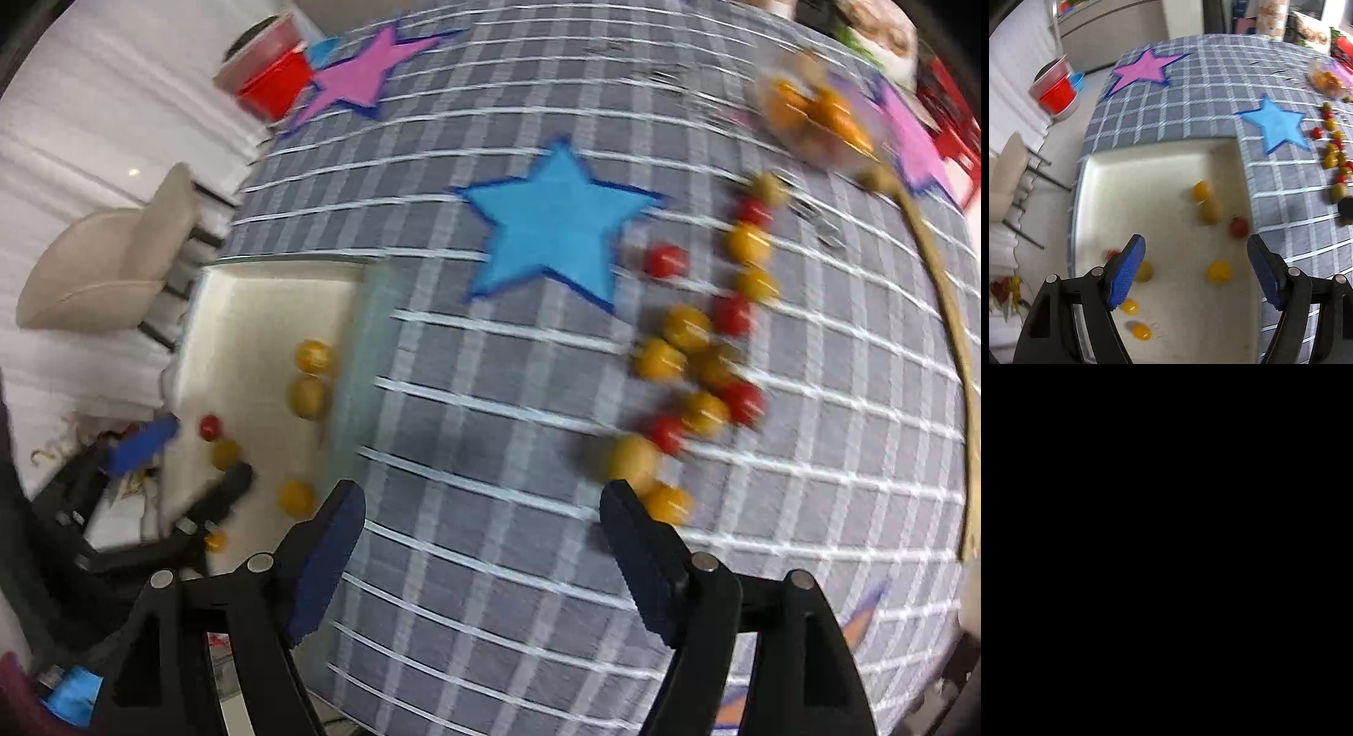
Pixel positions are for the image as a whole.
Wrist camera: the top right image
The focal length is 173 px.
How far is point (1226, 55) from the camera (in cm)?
31.4
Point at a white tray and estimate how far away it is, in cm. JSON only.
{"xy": [1149, 157], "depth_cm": 21.8}
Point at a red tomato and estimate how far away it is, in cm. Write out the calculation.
Pixel: (1239, 227)
Edge pixels: (1238, 216), (1238, 239)
Apparent size = 239 - 216 = 23 px
Physical size ≈ 2.4 cm
Depth = focal length · physical size / apparent size = 173 · 2.4 / 23 = 18.1 cm
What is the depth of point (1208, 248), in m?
0.18
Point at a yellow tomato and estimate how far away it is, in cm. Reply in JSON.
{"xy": [1202, 190], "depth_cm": 18.4}
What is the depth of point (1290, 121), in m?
0.23
